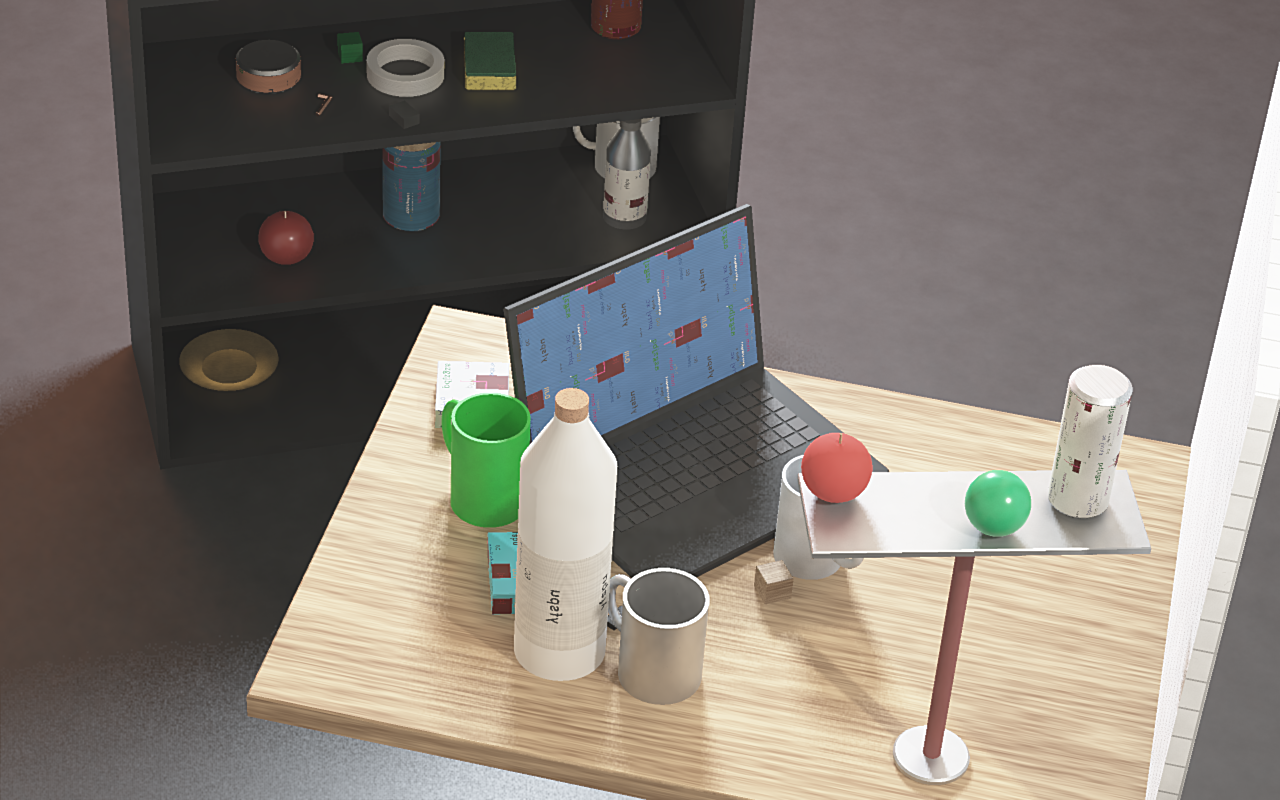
how far away is the ball at [998, 503] from the camera in this shot
A rough figure will do.
Answer: 2.4 m
From the camera, how far is the mug at [660, 634]? A rough figure will do.
Answer: 2.7 m
How far is point [458, 542] from me, looking through this camera? A rough figure will do.
Answer: 2.9 m
Length of the straight line joining point [675, 287] and the ball at [998, 503]? A rough figure will do.
Answer: 0.6 m
What is the true 3D distance from the can at [1089, 441] to point [335, 546]? A rough figure will do.
Answer: 0.8 m
Which lies at the greater depth: the can at [1089, 441] or point [675, 287]?
Answer: point [675, 287]
What's the depth of point [689, 428] in this frame? A rough figure will do.
Answer: 3.0 m
Under 1 m from the camera, point [335, 546]? Reply YES or NO.
Answer: NO
